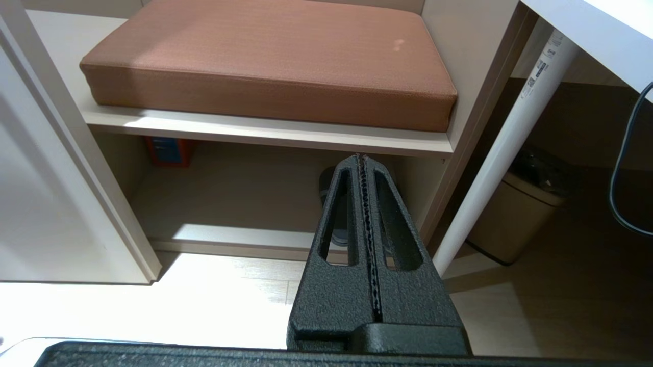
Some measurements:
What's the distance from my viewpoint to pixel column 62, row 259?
72.9 centimetres
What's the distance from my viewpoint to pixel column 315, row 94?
59.3 centimetres
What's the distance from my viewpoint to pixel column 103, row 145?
77.7 centimetres
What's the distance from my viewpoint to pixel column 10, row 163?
53.4 centimetres
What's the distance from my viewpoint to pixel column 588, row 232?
102.5 centimetres
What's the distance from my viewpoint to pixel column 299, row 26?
71.7 centimetres
